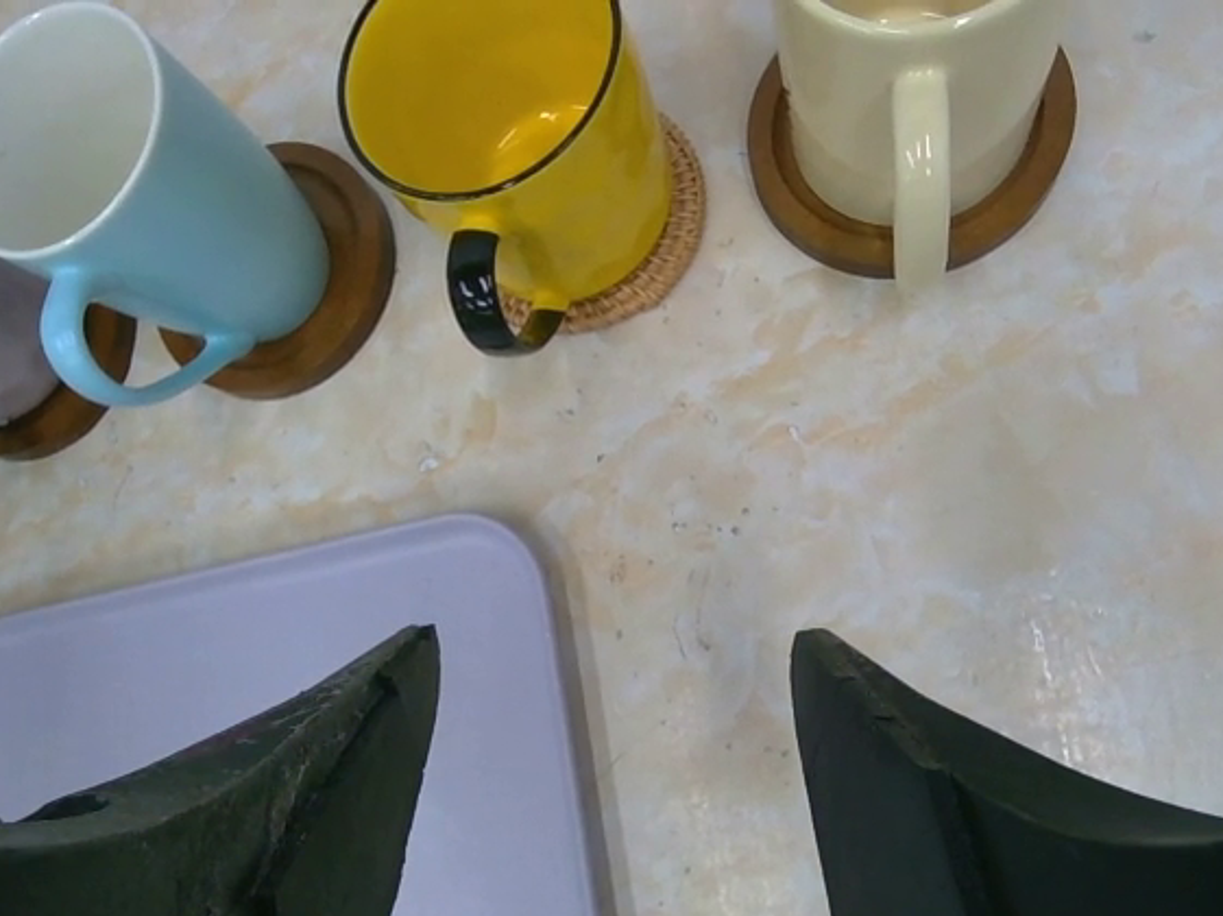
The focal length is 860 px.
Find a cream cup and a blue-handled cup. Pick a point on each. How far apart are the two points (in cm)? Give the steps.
Cream cup: at (921, 77), depth ≈ 21.0 cm
Blue-handled cup: at (136, 186), depth ≈ 24.0 cm
Difference across the image ≈ 21.3 cm
Depth difference = 24.0 - 21.0 = 3.0 cm
Total distance = sqrt(difference across the image^2 + depth difference^2) = sqrt(21.3^2 + 3.0^2) = 21.5 cm
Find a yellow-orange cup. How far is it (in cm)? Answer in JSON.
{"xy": [517, 121], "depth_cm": 31.8}
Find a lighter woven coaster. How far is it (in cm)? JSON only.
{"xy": [676, 230], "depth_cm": 31.0}
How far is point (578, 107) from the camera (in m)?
0.320
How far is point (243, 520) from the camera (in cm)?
34.4
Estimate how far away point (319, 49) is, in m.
0.374
